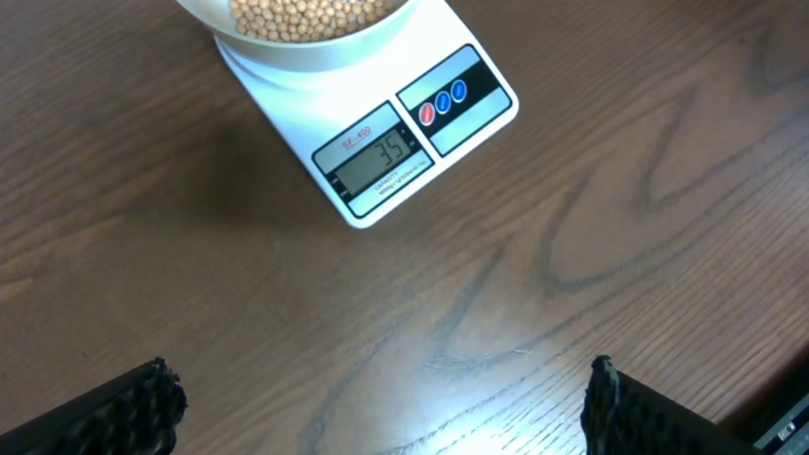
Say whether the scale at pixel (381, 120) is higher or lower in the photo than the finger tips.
The scale at pixel (381, 120) is higher in the photo.
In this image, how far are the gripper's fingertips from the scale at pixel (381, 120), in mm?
Estimated at 234 millimetres.
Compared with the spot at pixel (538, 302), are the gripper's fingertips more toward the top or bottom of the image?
The gripper's fingertips are nearer the bottom of the image than the spot at pixel (538, 302).
